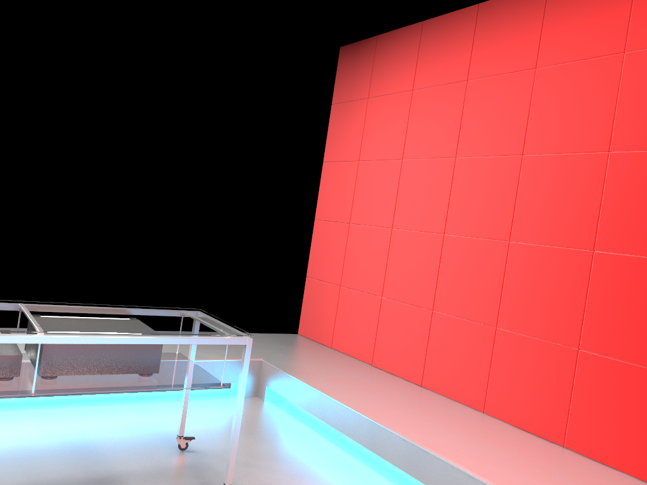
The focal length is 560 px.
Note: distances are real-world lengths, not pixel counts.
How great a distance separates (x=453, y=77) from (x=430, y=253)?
1171 mm

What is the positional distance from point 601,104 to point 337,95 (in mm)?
2377

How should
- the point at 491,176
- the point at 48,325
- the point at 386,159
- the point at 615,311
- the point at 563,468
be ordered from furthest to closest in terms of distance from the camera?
the point at 386,159 → the point at 491,176 → the point at 615,311 → the point at 563,468 → the point at 48,325

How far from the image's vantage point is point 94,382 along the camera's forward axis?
6.69 feet

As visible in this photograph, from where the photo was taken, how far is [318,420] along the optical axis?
11.3ft

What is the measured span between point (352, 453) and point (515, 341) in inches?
42.6

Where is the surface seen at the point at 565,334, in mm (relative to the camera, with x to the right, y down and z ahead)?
(1241, 472, 2878)

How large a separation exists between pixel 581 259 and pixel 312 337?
2.40 m

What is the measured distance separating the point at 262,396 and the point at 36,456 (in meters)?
1.51

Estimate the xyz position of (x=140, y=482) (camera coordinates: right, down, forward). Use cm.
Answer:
(-76, 100, 234)

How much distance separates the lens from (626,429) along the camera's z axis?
102 inches

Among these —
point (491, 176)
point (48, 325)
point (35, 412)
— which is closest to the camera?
point (48, 325)

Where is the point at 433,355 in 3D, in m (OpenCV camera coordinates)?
(0.70, 0.72, 3.58)

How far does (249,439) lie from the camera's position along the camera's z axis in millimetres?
2979

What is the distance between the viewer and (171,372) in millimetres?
2310

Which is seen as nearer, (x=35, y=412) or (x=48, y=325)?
(x=48, y=325)

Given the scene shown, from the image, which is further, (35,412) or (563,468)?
(35,412)

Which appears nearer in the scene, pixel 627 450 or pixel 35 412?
pixel 627 450

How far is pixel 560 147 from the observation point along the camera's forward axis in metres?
3.02

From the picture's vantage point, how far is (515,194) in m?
3.21

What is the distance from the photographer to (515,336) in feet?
10.2

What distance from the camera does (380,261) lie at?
4.09 metres

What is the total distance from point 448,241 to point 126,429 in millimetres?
2170
